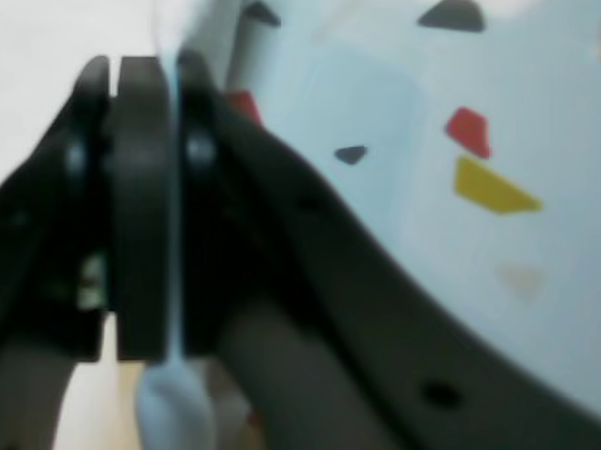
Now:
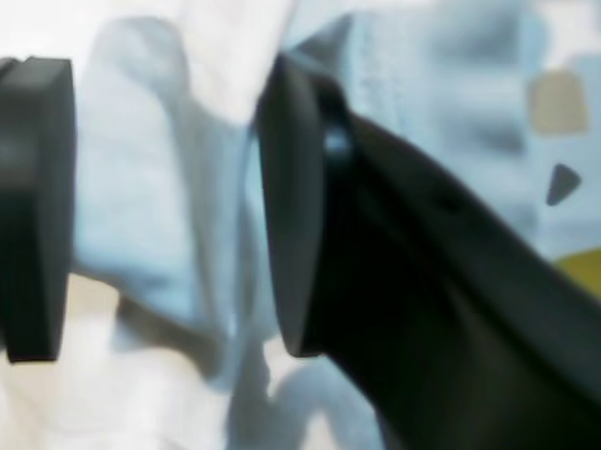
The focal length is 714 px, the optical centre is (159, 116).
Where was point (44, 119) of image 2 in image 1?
on the gripper
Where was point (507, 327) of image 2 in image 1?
on the gripper
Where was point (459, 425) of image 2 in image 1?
on the gripper
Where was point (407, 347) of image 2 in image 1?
on the gripper
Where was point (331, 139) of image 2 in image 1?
on the gripper
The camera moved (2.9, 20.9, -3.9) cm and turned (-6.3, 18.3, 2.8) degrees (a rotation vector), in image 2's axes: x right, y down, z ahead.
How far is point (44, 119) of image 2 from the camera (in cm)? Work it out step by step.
Same point in image 1: it moves with the camera, so can't triangulate
Depth by eye ≈ 9.0 cm
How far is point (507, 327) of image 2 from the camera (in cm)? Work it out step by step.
Same point in image 1: it moves with the camera, so can't triangulate
Depth by eye ≈ 6.2 cm
